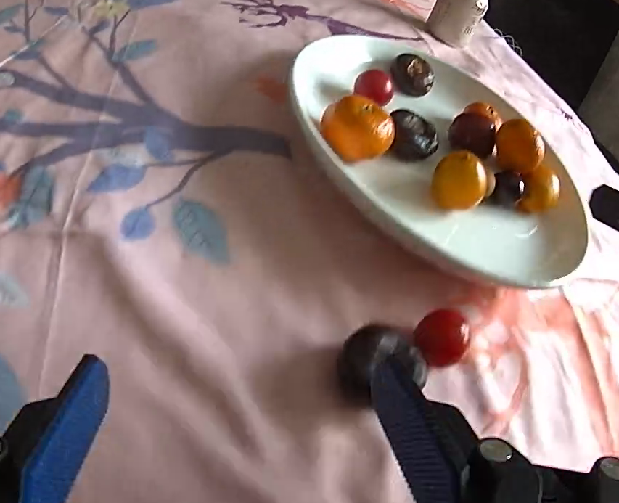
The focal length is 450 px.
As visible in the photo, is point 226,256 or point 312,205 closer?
point 226,256

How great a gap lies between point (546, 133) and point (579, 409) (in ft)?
1.09

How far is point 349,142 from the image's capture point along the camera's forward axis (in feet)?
0.86

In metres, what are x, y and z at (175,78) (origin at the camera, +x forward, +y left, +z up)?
(0.287, 0.091, 0.122)

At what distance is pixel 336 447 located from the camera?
0.578 ft

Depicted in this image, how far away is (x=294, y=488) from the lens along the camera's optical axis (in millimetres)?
160

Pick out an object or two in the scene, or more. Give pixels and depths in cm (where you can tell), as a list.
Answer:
- red tomato (443, 335): 20.5 cm
- dark fruit (365, 363)

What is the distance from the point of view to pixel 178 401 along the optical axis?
166 millimetres

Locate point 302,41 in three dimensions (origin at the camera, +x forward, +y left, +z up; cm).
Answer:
(37.3, 0.2, 18.9)

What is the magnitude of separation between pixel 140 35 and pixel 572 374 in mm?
402

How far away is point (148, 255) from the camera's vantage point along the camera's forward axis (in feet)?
0.65

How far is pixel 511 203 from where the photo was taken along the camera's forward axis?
306 mm

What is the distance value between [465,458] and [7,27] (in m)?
0.42

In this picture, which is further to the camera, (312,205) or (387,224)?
(312,205)

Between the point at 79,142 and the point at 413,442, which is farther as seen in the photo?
the point at 79,142

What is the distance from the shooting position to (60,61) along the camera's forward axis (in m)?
0.27

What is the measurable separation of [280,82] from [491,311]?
217mm

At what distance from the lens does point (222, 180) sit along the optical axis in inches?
9.60
